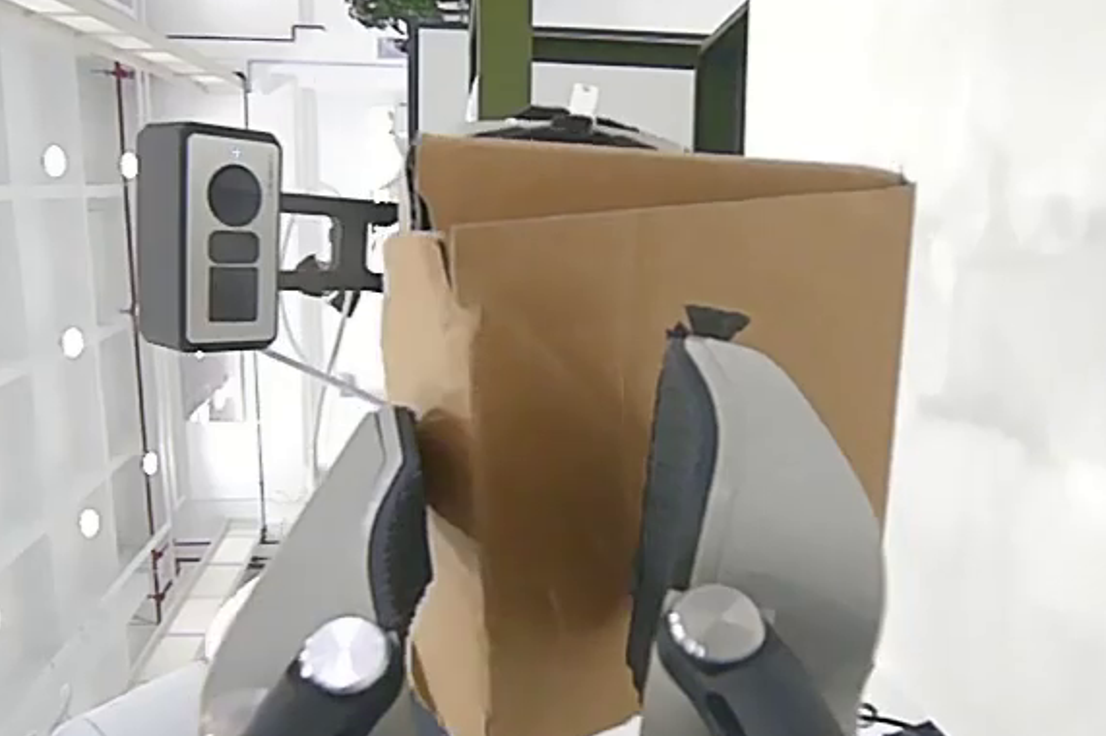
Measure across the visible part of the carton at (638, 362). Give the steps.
Physical size ≈ 8.8 cm
Opposite edges: (608, 728), (656, 152)
Size in pixels = √((656 - 608)² + (728 - 152)²) = 578 px
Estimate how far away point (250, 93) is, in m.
6.238
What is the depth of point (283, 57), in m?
6.023
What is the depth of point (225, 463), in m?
6.637
